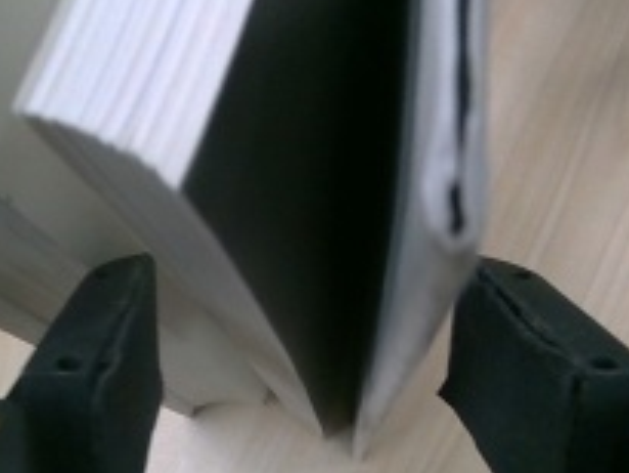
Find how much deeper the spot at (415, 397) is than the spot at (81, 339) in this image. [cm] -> 16.8 centimetres.
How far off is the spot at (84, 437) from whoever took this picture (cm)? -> 6.7 centimetres.
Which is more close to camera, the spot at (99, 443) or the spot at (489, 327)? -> The spot at (99, 443).
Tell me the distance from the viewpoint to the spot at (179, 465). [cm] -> 23.5 centimetres.
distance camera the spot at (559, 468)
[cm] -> 7.5 centimetres.
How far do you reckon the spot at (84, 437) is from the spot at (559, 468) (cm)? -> 5.2 centimetres.
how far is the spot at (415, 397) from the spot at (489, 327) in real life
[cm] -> 15.6 centimetres.
